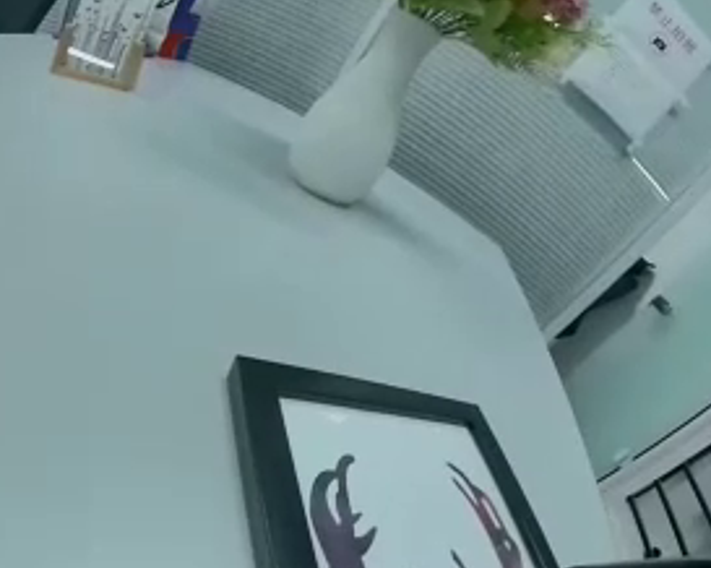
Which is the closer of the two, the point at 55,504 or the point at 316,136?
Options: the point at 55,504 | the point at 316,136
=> the point at 55,504
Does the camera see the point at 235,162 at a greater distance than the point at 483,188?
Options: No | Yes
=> No
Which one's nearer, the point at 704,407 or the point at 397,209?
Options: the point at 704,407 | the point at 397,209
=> the point at 397,209
